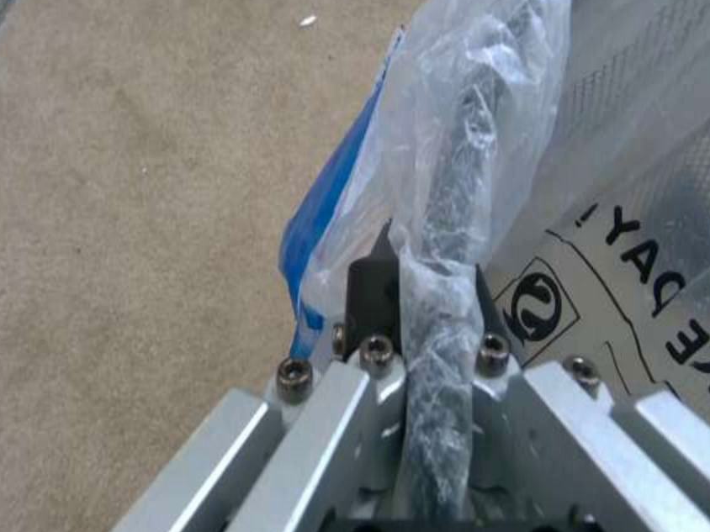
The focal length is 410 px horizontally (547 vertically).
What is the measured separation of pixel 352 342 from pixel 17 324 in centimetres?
46.3

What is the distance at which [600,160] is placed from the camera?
0.685ft

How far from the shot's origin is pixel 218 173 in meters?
0.507

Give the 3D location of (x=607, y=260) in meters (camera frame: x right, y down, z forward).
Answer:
(0.141, -0.002, 0.223)

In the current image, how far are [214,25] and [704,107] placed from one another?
1.913 ft

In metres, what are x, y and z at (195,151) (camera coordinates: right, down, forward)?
(-0.196, -0.106, 0.515)

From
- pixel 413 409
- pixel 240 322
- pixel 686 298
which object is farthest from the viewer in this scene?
pixel 240 322

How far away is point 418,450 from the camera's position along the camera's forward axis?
0.313 ft

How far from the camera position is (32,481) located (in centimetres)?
37.7

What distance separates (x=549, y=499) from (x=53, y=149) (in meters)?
0.595

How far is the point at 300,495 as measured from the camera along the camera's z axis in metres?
0.065

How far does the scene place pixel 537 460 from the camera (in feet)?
0.270

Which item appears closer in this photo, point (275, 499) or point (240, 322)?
point (275, 499)

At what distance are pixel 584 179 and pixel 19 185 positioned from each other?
0.570 m

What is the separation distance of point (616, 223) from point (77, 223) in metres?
0.516

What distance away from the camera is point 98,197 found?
0.482m

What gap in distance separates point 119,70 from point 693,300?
2.070ft

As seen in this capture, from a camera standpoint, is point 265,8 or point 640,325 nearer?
point 640,325

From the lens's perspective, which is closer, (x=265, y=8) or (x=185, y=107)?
(x=185, y=107)

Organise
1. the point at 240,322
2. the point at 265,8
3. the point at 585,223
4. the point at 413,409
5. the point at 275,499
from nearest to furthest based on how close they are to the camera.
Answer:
the point at 275,499
the point at 413,409
the point at 585,223
the point at 240,322
the point at 265,8

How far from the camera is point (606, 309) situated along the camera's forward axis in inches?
8.96

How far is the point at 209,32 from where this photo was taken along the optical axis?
58.5 cm

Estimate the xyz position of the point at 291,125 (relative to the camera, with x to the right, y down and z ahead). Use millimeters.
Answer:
(-81, -138, 541)
